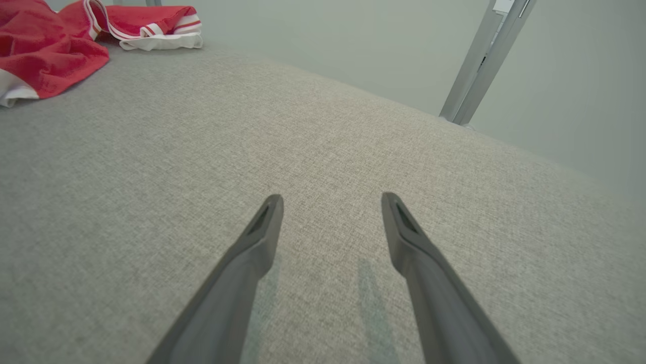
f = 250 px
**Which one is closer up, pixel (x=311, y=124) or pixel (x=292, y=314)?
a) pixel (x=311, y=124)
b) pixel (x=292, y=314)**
b) pixel (x=292, y=314)

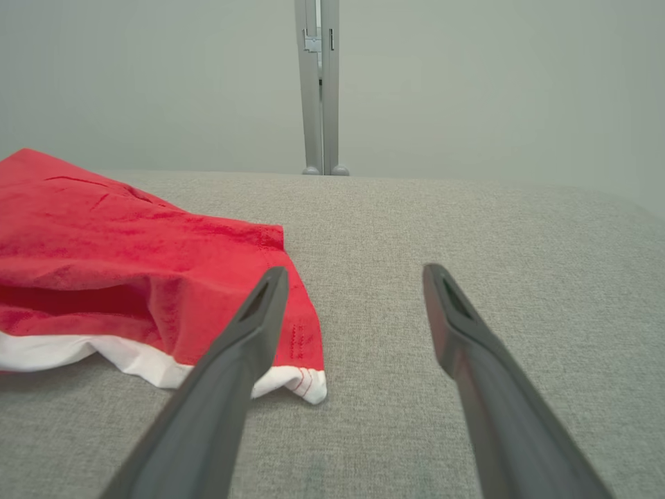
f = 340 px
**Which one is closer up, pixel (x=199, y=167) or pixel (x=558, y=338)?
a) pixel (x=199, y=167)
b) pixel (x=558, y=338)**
b) pixel (x=558, y=338)

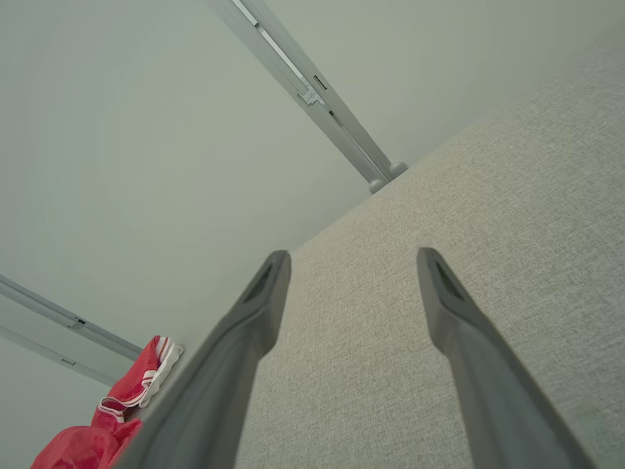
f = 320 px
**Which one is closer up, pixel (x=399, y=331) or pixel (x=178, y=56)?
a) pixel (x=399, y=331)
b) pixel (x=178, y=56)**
a) pixel (x=399, y=331)

